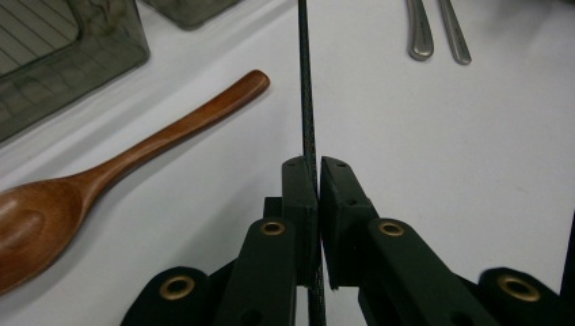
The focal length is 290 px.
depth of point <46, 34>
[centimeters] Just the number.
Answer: 18.3
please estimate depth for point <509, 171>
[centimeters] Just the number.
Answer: 17.9
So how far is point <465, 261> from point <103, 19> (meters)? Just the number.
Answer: 0.220
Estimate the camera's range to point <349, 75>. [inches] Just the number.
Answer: 8.0
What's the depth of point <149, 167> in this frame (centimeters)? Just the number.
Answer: 15.1
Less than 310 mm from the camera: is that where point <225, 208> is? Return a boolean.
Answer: True
